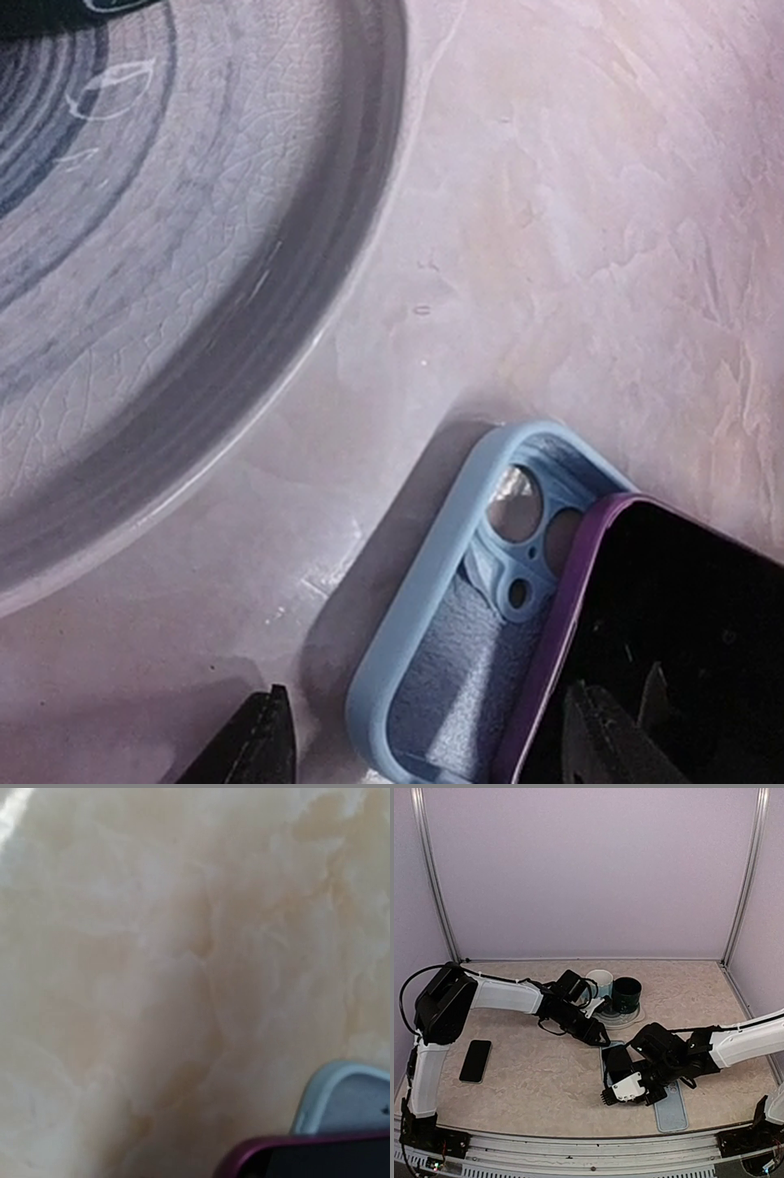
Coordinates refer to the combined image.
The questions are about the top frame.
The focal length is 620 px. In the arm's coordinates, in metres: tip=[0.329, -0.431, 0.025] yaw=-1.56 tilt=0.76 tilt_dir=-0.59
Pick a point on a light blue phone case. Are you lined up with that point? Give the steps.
Light blue phone case: at (461, 631)
Where the gripper would land if lowered vertically: (399, 703)
Offset right in the picture ~ 0.013 m
Offset up in the picture ~ 0.012 m
Picture right, in the arm's axes = (cos(yaw), sin(yaw)) = (cos(-1.56), sin(-1.56)) = (0.011, -1.000)
Picture up, in the arm's axes = (-sin(yaw), cos(yaw)) = (1.000, 0.011)
Move = offset right * picture right + offset up * picture up = 0.013 * (0.011, -1.000) + 0.012 * (1.000, 0.011) = (0.012, -0.013) m
New position = tip + move = (0.329, -0.431) + (0.012, -0.013) = (0.341, -0.444) m
Length of the move = sqrt(0.012**2 + (-0.013)**2) = 0.018 m
Lined up (within 0.02 m)? 0.018 < 0.02, so yes
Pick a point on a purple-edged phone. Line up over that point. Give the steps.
Purple-edged phone: at (716, 659)
Where the gripper would land if lowered vertically: (399, 703)
Offset right in the picture ~ 0.075 m
Offset up in the picture ~ -0.003 m
Picture right, in the arm's axes = (cos(yaw), sin(yaw)) = (cos(-1.56), sin(-1.56)) = (0.011, -1.000)
Picture up, in the arm's axes = (-sin(yaw), cos(yaw)) = (1.000, 0.011)
Move = offset right * picture right + offset up * picture up = 0.075 * (0.011, -1.000) + (-0.003) * (1.000, 0.011) = (-0.002, -0.075) m
New position = tip + move = (0.329, -0.431) + (-0.002, -0.075) = (0.327, -0.506) m
Length of the move = sqrt((-0.002)**2 + (-0.075)**2) = 0.075 m
Lined up already (within 0.02 m)? 0.075 >= 0.02, so no
